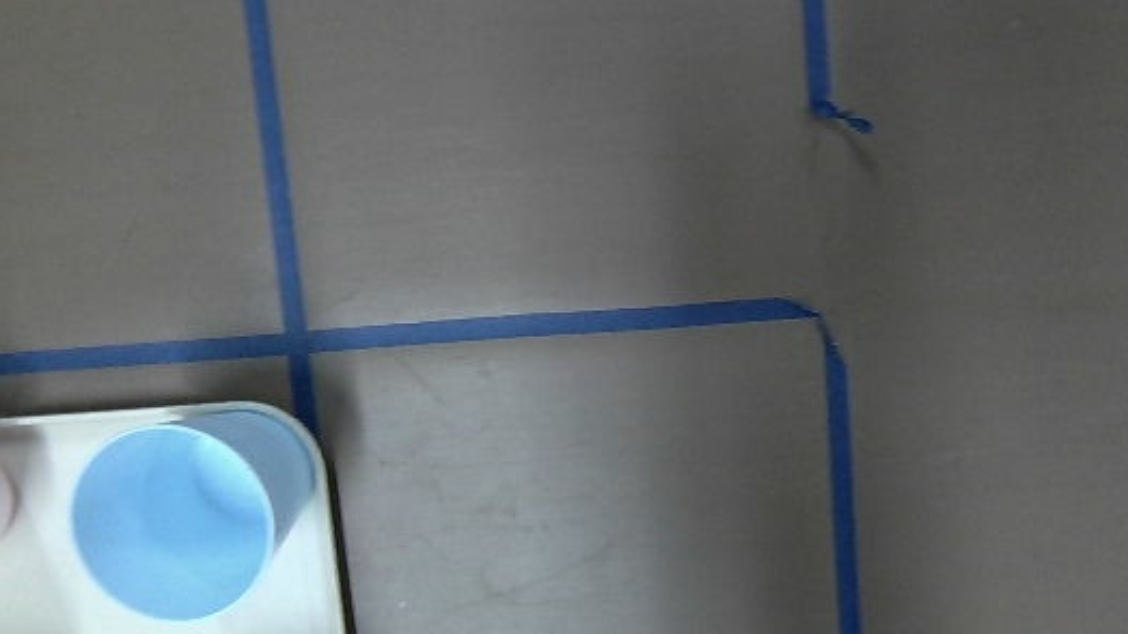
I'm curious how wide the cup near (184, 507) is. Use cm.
Approx. 8.3 cm.
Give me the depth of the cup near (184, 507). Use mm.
Approx. 440 mm.
